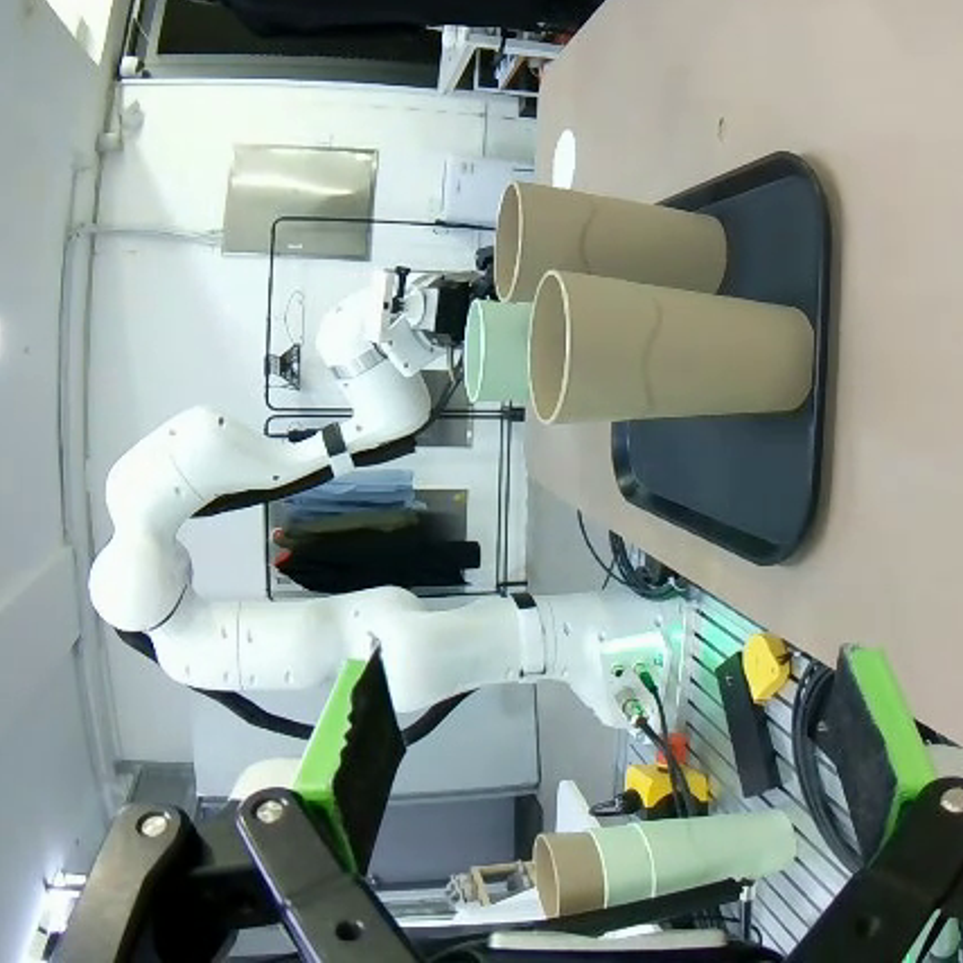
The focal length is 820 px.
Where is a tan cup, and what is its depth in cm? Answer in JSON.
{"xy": [549, 228], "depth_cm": 55.2}
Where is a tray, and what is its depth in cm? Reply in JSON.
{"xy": [734, 479], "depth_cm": 57.6}
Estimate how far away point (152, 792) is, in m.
3.893
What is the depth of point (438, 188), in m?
4.351
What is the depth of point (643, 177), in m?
0.741
